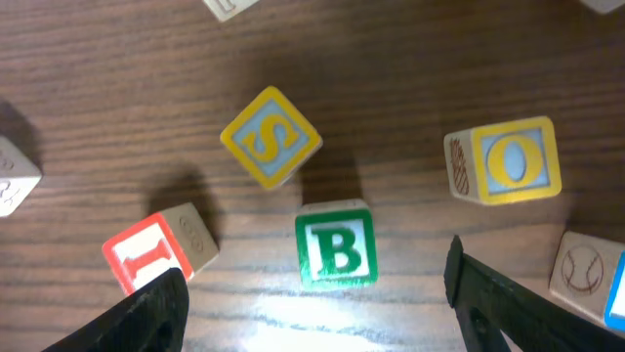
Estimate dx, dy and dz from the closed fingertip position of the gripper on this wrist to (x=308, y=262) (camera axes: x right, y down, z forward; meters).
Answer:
(0.000, -0.001, 0.027)

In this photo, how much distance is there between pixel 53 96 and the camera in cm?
15.8

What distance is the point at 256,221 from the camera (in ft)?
0.51

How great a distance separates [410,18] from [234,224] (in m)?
0.13

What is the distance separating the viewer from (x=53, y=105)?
0.16m

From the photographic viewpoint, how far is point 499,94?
145 mm

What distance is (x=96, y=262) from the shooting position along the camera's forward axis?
16.1cm

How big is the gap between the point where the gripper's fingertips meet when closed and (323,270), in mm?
27

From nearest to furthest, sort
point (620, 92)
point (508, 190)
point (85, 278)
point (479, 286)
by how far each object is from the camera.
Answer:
1. point (479, 286)
2. point (508, 190)
3. point (620, 92)
4. point (85, 278)

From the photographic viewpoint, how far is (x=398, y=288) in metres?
0.15

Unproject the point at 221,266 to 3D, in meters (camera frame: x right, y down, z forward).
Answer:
(-0.044, 0.045, 0.156)

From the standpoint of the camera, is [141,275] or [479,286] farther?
[141,275]

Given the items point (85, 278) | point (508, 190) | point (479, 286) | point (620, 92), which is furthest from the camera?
point (85, 278)

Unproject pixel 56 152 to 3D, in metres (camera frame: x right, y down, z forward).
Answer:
(-0.129, -0.012, 0.160)

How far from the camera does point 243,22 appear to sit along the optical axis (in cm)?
15.1

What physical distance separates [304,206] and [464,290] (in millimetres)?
75

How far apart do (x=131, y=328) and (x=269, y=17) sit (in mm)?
137

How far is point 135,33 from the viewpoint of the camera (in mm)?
154

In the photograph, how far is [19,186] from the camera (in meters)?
0.15

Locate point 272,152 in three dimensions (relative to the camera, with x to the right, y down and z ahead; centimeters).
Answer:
(-1.4, -0.9, 12.3)

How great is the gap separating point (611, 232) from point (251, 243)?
167 mm

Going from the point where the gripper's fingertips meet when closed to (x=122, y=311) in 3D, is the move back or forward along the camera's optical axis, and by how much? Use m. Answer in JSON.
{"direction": "back", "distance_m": 0.026}

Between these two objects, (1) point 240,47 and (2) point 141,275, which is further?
(1) point 240,47

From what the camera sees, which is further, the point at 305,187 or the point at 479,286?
the point at 305,187

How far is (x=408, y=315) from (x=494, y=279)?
8.4 centimetres

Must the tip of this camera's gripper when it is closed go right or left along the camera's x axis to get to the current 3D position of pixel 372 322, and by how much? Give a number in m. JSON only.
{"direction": "right", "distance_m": 0.031}

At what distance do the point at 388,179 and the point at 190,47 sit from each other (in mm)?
114
